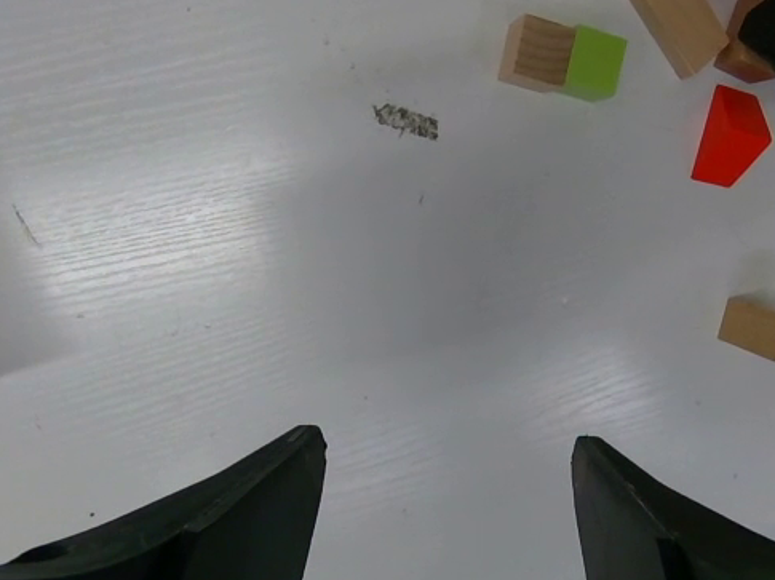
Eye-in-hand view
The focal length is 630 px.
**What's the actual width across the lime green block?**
~2.3 cm

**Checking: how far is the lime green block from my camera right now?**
~28.0 cm

